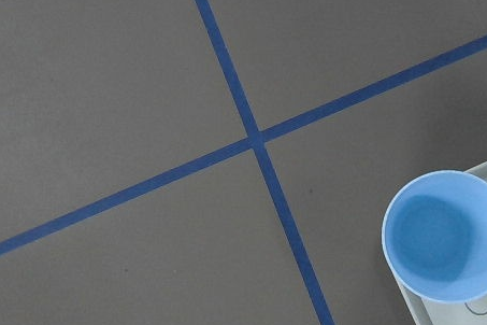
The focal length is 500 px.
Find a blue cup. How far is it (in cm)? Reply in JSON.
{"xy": [448, 223], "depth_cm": 36.6}
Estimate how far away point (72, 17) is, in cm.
43.4
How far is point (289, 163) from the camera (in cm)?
39.5
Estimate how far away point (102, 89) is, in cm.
42.0
